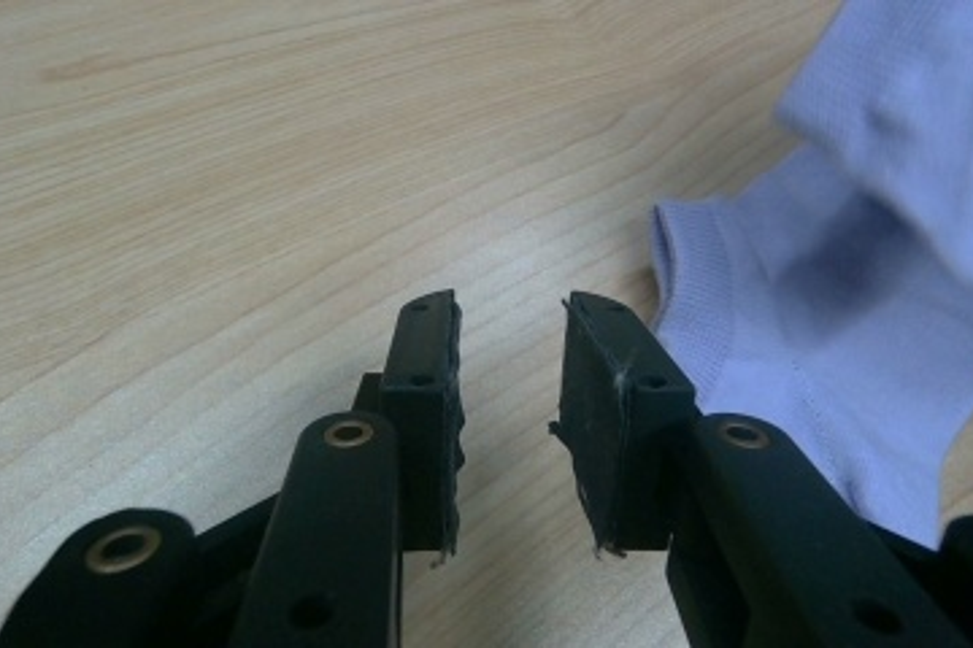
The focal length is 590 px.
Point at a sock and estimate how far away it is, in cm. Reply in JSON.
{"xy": [833, 338], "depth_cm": 15.0}
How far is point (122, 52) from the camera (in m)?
0.180
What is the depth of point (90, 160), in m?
0.158
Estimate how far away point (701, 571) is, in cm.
6.8
